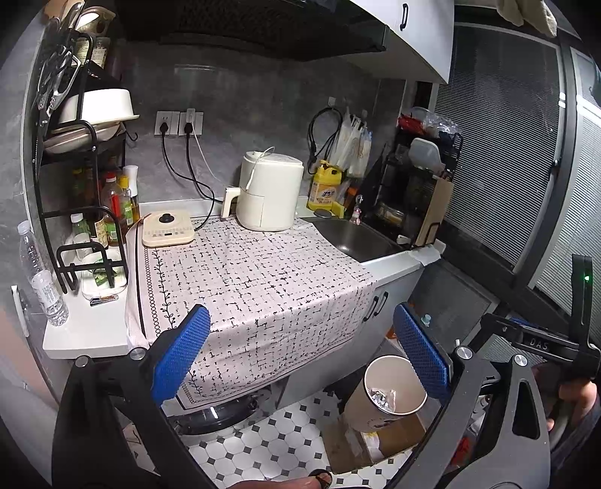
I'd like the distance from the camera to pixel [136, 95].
505mm.
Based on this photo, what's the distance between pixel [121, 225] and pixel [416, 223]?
1070mm.
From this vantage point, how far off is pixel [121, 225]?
537mm.
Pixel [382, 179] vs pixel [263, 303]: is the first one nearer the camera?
Nope.
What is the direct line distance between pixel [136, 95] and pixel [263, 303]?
776mm.
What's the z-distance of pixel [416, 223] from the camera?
878mm.
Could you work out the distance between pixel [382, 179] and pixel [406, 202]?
202mm.
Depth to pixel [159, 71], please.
505mm.
